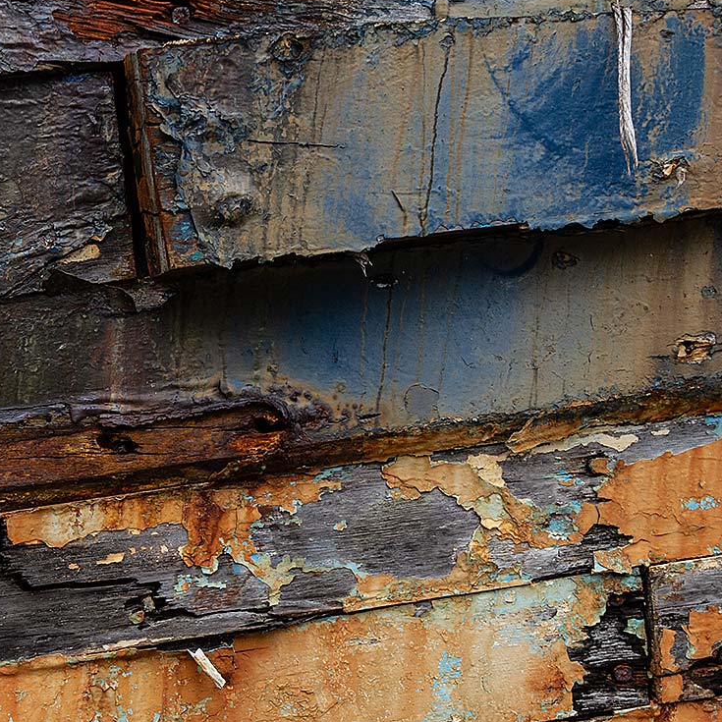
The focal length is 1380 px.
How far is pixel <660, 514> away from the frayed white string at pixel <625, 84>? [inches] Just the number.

13.4

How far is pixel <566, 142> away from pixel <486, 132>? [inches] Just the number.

2.3

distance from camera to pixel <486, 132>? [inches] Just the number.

38.3

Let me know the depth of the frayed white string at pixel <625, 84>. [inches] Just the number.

38.4

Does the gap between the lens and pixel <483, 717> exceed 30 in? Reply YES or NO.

YES

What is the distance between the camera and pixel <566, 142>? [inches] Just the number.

38.6

